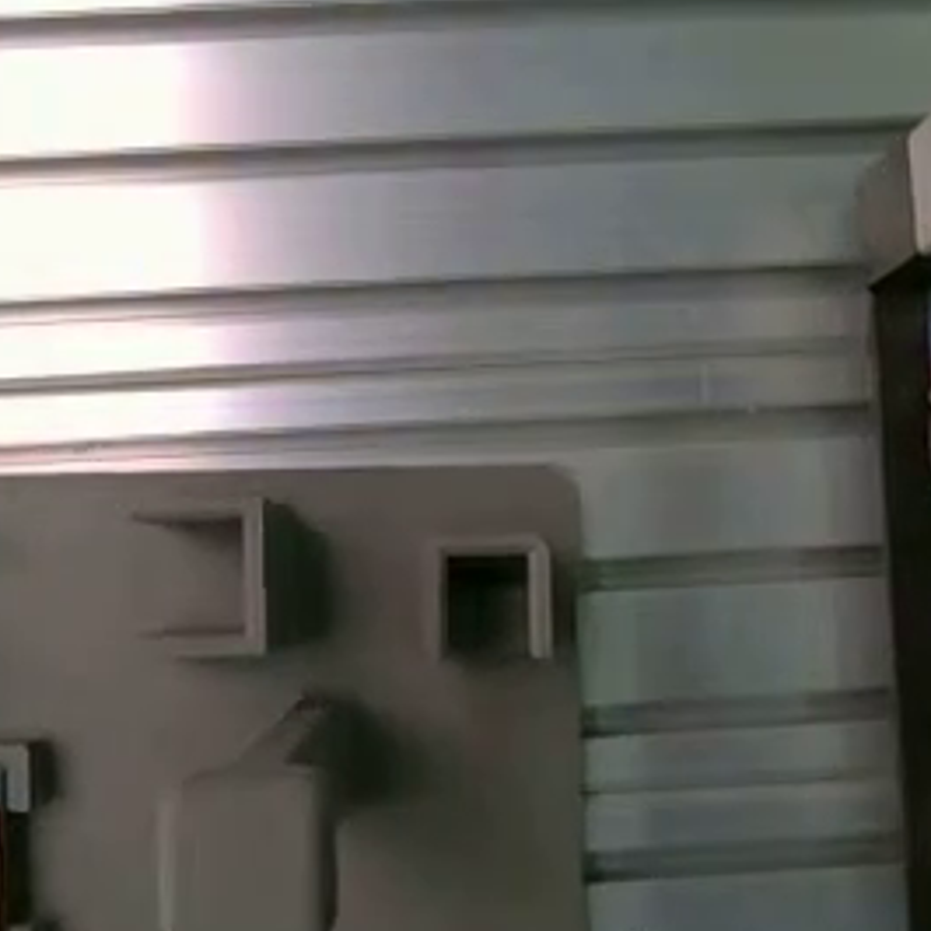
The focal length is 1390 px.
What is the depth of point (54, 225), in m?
0.383
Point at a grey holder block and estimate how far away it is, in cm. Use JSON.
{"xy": [246, 827], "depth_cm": 23.4}
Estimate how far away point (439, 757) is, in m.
0.374
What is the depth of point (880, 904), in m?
0.382
